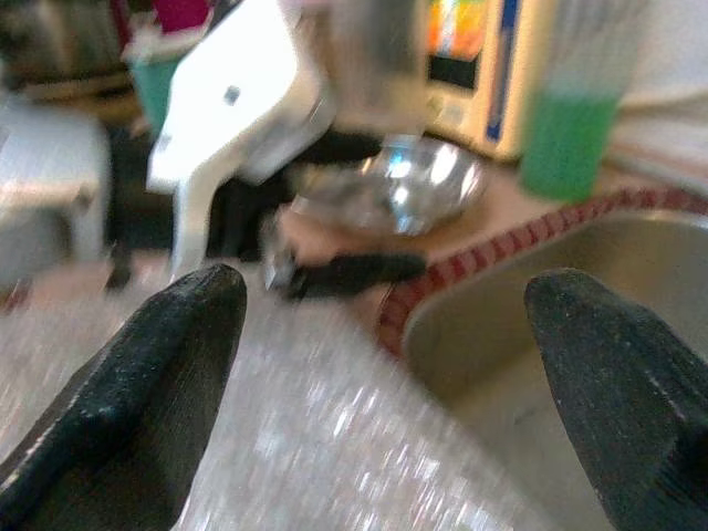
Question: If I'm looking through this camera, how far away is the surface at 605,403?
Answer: That's 7.1 cm.

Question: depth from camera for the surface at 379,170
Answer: 37.8 cm or so.

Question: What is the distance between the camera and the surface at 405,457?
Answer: Looks like 15.1 cm.

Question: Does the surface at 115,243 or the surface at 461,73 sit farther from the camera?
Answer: The surface at 461,73, by depth.

